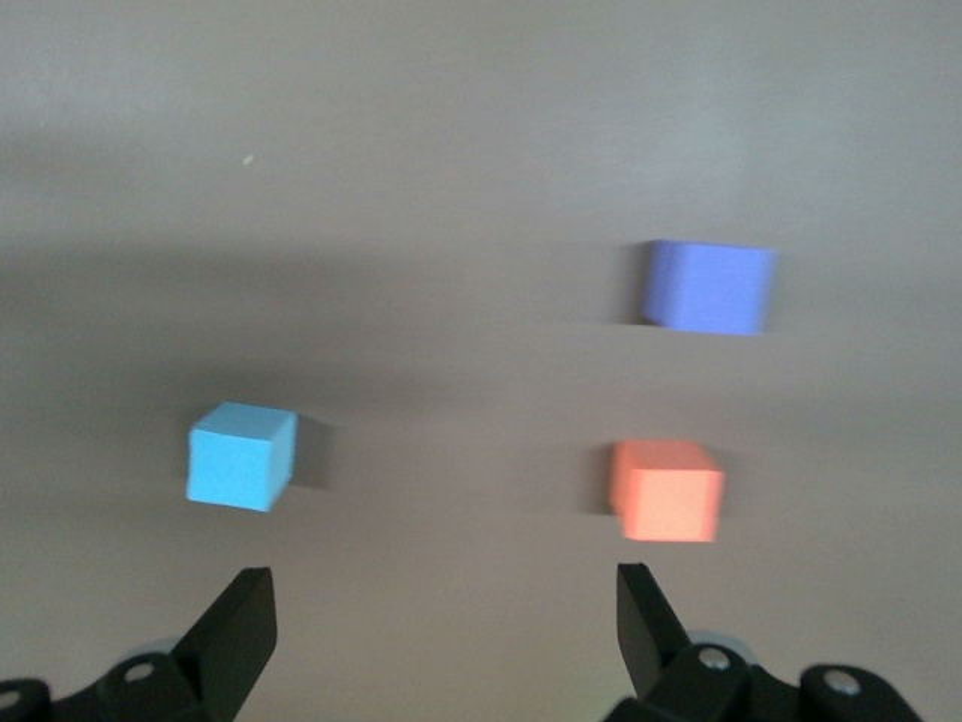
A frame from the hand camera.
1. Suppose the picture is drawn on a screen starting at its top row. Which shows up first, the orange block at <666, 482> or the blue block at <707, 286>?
the blue block
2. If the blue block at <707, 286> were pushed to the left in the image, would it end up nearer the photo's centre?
yes
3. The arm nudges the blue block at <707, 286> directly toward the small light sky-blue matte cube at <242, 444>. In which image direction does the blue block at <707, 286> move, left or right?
left
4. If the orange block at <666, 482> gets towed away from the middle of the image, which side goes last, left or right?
left
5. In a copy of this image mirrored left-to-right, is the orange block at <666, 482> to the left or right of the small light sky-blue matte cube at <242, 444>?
left
